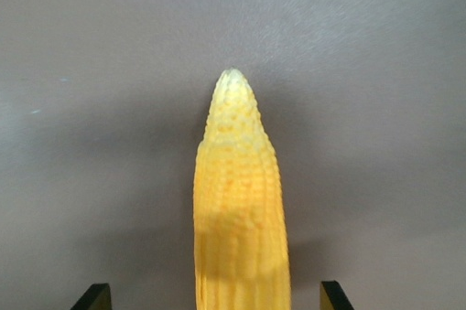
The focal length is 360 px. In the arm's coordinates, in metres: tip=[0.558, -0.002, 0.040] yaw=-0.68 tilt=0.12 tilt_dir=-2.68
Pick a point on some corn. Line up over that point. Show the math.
Corn: pixel (243, 287)
Going straight down, the gripper lands at: (216, 287)
Error right in the picture ≈ 0.012 m
Error up in the picture ≈ 0.006 m
Picture right, in the arm's axes = (cos(yaw), sin(yaw)) = (cos(-0.68), sin(-0.68)) = (0.778, -0.629)
Picture up, in the arm's axes = (-sin(yaw), cos(yaw)) = (0.629, 0.778)
Move = error right × picture right + error up × picture up = 0.012 × (0.778, -0.629) + 0.006 × (0.629, 0.778) = (0.013, -0.003) m
Target = tip + move = (0.558, -0.002) + (0.013, -0.003) = (0.571, -0.005) m
Length of the move = √(0.013² + (-0.003)²) = 0.013 m
Lined up to begin with (within 0.02 m)? 0.013 < 0.02, so yes
